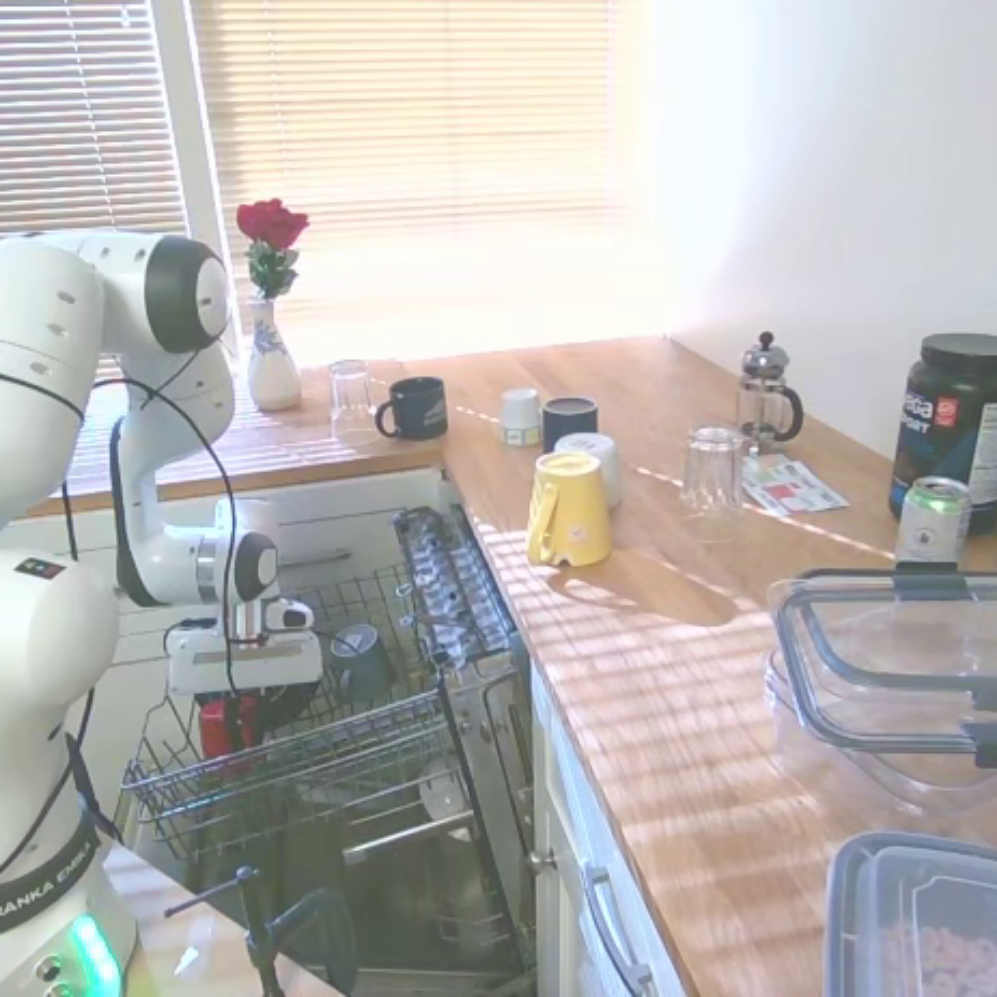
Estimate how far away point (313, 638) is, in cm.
115.0
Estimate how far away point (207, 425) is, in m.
0.893
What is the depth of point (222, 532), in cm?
102.2
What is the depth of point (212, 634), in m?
1.110
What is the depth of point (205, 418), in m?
0.887
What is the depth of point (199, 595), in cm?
101.5
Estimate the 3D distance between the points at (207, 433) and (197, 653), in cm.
35.3
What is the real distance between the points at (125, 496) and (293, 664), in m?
0.335
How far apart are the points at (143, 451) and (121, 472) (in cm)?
5.0
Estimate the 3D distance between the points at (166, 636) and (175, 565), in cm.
15.3
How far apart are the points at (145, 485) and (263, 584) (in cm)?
18.4
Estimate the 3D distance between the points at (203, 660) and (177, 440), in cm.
35.2
